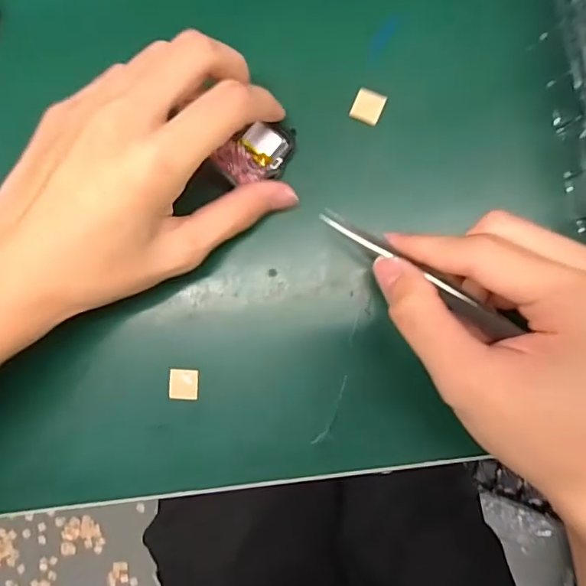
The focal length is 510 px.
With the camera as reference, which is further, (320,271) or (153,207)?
(320,271)

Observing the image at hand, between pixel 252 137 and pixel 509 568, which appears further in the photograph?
pixel 509 568

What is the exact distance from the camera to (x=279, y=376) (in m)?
0.271

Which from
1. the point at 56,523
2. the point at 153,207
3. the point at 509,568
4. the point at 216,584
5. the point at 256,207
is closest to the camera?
the point at 153,207

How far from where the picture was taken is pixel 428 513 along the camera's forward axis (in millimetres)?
401

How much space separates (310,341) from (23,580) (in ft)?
3.499

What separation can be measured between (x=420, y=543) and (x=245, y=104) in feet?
1.148

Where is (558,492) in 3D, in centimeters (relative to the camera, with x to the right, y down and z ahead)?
(11.2, 8.4, 21.4)

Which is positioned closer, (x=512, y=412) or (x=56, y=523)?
(x=512, y=412)

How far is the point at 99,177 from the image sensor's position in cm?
20.8

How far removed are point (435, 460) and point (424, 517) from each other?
0.173 metres

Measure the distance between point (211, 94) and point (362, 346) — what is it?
14.3 cm

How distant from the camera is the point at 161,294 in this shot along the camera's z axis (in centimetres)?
27.0

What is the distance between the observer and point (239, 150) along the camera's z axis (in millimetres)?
268

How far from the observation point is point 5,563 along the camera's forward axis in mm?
1009

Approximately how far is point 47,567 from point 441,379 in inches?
43.14

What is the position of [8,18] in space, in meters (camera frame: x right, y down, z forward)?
(-0.160, -0.154, 0.285)

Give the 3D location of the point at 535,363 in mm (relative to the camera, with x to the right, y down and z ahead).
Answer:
(93, 27, 194)

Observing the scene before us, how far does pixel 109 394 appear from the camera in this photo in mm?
277

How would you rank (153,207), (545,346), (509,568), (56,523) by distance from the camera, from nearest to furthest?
(545,346), (153,207), (509,568), (56,523)

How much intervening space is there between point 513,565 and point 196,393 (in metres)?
0.357

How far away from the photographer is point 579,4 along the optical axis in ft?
0.776

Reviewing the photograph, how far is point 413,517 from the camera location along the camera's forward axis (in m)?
0.402
